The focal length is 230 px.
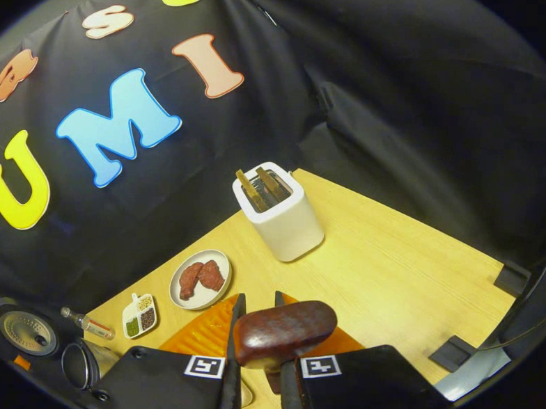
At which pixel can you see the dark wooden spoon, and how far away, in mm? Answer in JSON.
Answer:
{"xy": [283, 330], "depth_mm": 73}

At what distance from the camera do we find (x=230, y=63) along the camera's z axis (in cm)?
67.5

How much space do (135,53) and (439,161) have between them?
116.5cm

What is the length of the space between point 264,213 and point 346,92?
0.69 meters

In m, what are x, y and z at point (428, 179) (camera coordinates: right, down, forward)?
(0.588, -0.104, 0.685)

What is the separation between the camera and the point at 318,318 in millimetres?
79

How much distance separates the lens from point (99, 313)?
0.59 m

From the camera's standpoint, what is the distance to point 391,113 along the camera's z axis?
2.154 feet

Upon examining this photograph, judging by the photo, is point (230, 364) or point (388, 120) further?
point (388, 120)

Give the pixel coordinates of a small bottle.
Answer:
(88, 326)

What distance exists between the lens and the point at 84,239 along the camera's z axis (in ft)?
1.91

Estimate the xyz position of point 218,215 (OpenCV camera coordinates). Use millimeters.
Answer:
(-206, 47, 826)

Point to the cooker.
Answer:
[82, 364]

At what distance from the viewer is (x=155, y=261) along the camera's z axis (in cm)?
74.9

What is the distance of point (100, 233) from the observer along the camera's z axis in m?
0.61

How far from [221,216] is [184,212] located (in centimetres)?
14.2

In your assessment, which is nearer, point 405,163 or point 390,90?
point 390,90

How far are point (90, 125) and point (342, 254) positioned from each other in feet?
2.76

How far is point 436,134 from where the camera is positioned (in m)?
0.57
